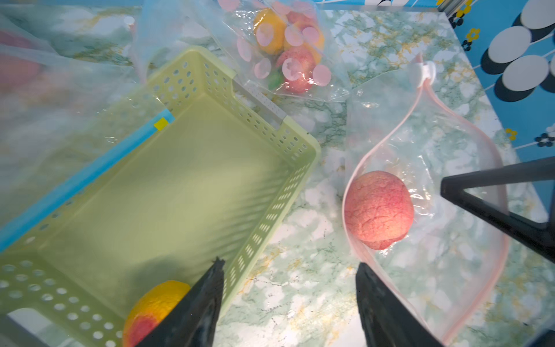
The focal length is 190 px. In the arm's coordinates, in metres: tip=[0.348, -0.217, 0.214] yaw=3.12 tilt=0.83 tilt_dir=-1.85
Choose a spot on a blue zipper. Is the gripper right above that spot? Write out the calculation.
Blue zipper: at (90, 168)
Going straight down, the gripper lands at: (256, 252)
Offset right in the picture ≈ -0.180 m
Offset up in the picture ≈ 0.079 m
Picture right, in the arm's axes = (cos(yaw), sin(yaw)) = (cos(3.12), sin(3.12)) = (-1.000, 0.022)
Picture up, in the arm's axes = (-sin(yaw), cos(yaw)) = (-0.022, -1.000)
Move = offset right × picture right + offset up × picture up = -0.180 × (-1.000, 0.022) + 0.079 × (-0.022, -1.000) = (0.178, -0.083) m
Target = tip + move = (0.348, -0.217) + (0.178, -0.083) = (0.526, -0.300) m
Length of the move = √(0.178² + (-0.083)²) = 0.196 m
Lined up (within 0.02 m)? 0.196 ≥ 0.02, so no
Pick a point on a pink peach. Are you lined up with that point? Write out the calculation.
Pink peach: at (379, 208)
Going straight down, the gripper lands at: (256, 252)
Offset right in the picture ≈ 0.141 m
Offset up in the picture ≈ 0.043 m
Picture right, in the arm's axes = (cos(yaw), sin(yaw)) = (cos(3.12), sin(3.12)) = (-1.000, 0.022)
Picture up, in the arm's axes = (-sin(yaw), cos(yaw)) = (-0.022, -1.000)
Move = offset right × picture right + offset up × picture up = 0.141 × (-1.000, 0.022) + 0.043 × (-0.022, -1.000) = (-0.142, -0.040) m
Target = tip + move = (0.348, -0.217) + (-0.142, -0.040) = (0.206, -0.257) m
Length of the move = √((-0.142)² + (-0.040)²) = 0.148 m
Lined up (within 0.02 m)? 0.148 ≥ 0.02, so no
